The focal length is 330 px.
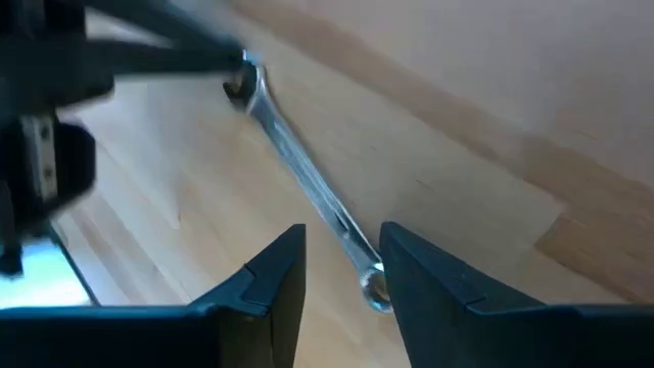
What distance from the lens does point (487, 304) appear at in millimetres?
59

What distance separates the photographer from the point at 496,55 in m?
0.082

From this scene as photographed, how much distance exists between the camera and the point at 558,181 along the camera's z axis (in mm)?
80

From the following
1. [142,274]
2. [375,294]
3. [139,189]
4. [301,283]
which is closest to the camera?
[301,283]

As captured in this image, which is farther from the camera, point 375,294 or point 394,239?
point 375,294

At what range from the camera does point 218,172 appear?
163mm

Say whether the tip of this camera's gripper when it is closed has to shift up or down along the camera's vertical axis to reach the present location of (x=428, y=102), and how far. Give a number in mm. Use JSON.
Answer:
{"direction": "up", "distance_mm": 41}

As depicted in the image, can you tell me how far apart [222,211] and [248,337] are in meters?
0.127

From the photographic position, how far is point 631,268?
76 millimetres

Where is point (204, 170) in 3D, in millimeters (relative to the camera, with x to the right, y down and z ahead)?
(-62, -6, 169)

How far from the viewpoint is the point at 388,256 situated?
98 mm

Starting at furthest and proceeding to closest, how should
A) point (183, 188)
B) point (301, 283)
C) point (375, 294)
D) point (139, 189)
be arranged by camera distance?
1. point (139, 189)
2. point (183, 188)
3. point (375, 294)
4. point (301, 283)

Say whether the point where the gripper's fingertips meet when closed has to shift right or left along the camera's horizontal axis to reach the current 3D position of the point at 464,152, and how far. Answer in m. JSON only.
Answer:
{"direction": "right", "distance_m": 0.027}

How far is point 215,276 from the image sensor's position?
7.36 inches

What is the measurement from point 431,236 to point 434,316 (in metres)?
0.037

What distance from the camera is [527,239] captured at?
0.087 m

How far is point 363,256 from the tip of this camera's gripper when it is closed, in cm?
1.4

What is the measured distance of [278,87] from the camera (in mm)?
127

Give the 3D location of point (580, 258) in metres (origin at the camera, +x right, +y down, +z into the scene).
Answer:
(0.062, 0.019, 0.081)

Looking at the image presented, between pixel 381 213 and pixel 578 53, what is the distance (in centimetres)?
6.7

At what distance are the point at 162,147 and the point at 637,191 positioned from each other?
0.200 metres

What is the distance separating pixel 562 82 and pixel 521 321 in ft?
0.192

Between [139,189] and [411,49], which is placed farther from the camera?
[139,189]

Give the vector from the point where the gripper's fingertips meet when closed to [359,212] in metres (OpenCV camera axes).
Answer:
(0.001, -0.008, 0.009)

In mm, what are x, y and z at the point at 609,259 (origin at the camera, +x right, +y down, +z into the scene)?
(67, 18, 78)

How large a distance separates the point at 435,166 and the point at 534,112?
28mm

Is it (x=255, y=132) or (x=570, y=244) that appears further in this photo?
(x=255, y=132)
